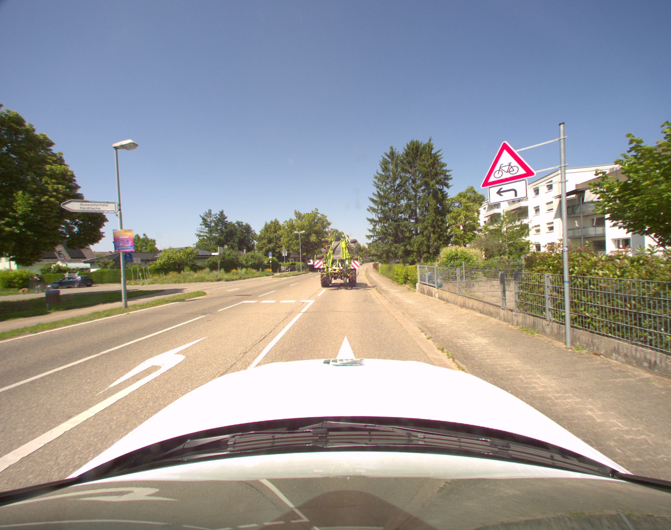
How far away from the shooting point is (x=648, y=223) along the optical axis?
3.79m

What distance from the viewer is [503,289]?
5.81m

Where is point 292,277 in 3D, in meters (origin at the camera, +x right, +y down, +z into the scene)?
(-5.42, 1.60, 28.49)

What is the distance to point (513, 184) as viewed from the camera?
14.7 ft

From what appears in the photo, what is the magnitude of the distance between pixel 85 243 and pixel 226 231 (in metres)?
65.4

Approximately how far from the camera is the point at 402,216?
38.8 m

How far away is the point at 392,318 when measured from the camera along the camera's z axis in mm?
7013

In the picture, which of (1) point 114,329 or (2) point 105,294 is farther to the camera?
(2) point 105,294

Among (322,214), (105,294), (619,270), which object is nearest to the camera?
(619,270)

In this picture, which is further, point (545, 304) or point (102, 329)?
point (102, 329)

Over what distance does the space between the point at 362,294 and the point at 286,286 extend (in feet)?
23.5

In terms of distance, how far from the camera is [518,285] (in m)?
5.41

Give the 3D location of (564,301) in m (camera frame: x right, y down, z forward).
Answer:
(3.77, 0.64, 4.23)

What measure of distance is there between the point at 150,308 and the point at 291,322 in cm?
649

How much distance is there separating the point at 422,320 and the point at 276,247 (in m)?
54.6

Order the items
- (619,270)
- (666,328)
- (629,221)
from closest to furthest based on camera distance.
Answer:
1. (666,328)
2. (619,270)
3. (629,221)

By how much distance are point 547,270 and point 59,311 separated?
1780 centimetres

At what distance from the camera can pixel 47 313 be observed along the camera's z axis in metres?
10.7

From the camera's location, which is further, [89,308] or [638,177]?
[89,308]

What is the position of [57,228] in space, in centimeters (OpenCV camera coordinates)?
(-1415, -174, 1258)

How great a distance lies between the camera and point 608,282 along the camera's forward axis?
11.8 feet

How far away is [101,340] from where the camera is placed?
5.34m

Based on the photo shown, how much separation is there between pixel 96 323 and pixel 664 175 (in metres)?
12.1
